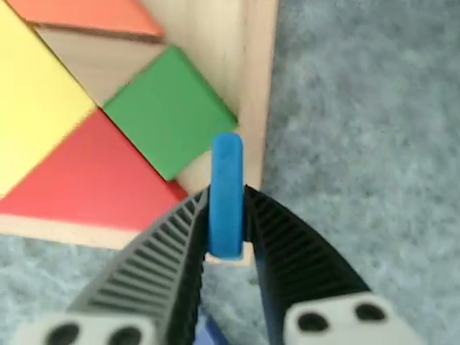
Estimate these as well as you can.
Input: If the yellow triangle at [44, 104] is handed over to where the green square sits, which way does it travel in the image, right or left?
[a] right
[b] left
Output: [a]
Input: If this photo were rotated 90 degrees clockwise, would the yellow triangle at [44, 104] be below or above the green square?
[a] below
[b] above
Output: [b]
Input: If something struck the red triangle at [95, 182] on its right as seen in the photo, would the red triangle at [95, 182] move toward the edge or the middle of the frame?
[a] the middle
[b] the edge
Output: [b]
